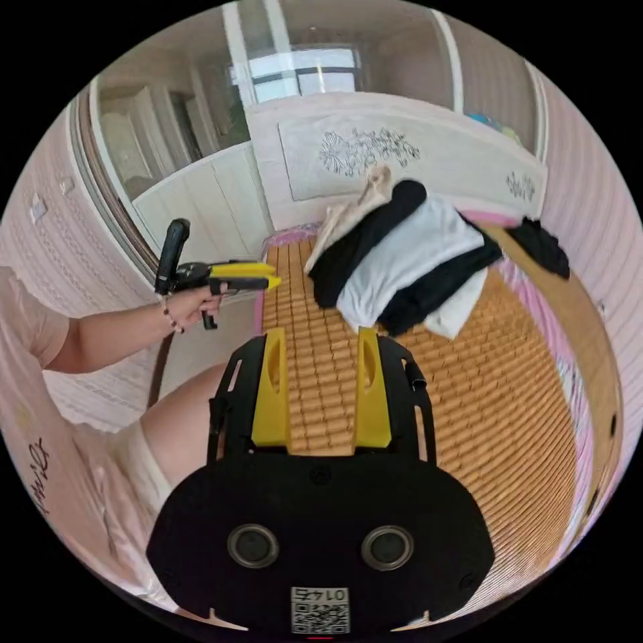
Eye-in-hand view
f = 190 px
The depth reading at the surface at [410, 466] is 0.044 m.
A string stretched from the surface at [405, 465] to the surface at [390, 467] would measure 0.005 m.
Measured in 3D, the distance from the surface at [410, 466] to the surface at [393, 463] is 0.005 m.
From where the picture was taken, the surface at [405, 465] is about 0.044 m away.
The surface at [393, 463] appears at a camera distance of 0.046 m.
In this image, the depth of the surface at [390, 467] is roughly 0.045 m.
